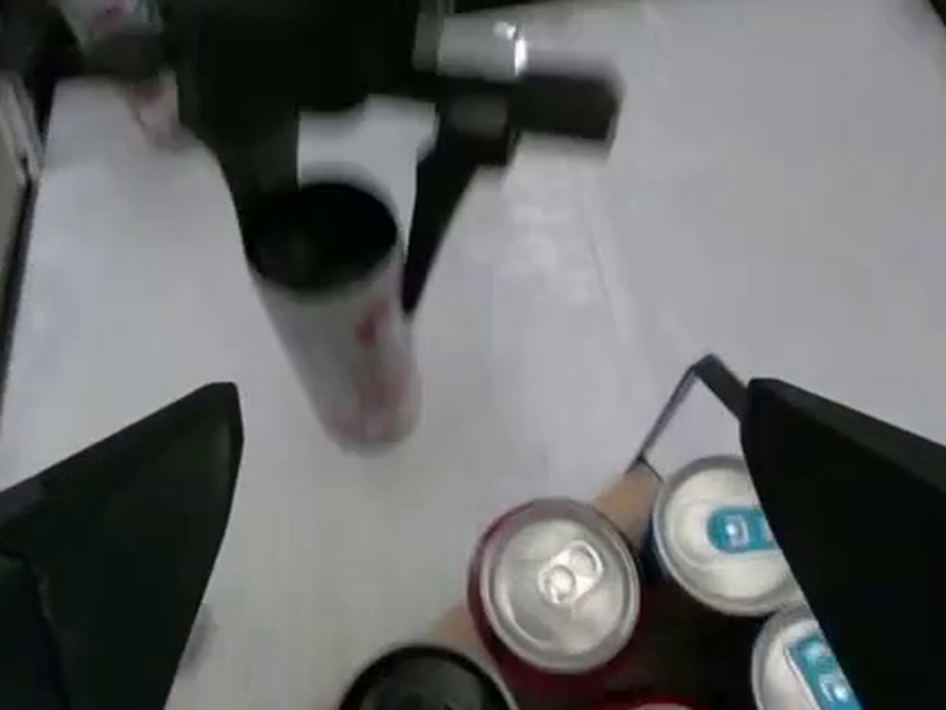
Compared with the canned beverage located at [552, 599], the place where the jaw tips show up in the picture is higher.
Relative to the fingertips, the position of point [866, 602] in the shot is lower.
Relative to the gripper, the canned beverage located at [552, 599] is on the right.
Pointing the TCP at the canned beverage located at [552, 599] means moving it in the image down.
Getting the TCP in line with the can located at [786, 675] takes 4.0 inches right and 5.1 inches down.
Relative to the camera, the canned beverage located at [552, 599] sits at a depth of 9.9 inches.
